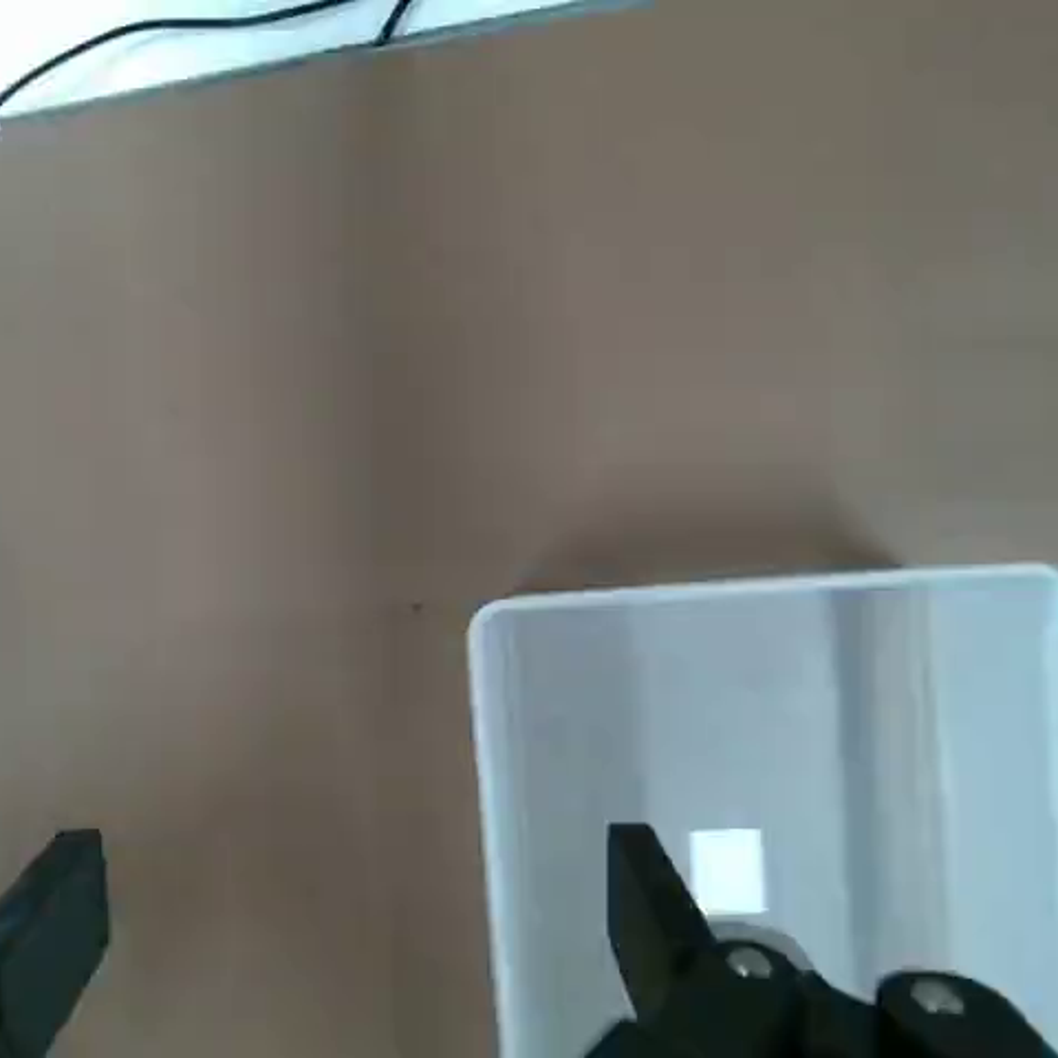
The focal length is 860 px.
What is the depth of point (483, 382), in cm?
45.3
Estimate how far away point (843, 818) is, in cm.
43.8
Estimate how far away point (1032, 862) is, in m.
0.367
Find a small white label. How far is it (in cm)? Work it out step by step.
Pixel: (728, 858)
Edge pixels: (724, 829), (729, 913)
Size in the image = √((729 − 724)² + (913 − 829)²) = 84 px
Actual size ≈ 4.5 cm
Depth = focal length × actual size ÷ size in the image = 860 × 4.5 ÷ 84 = 46.1 cm
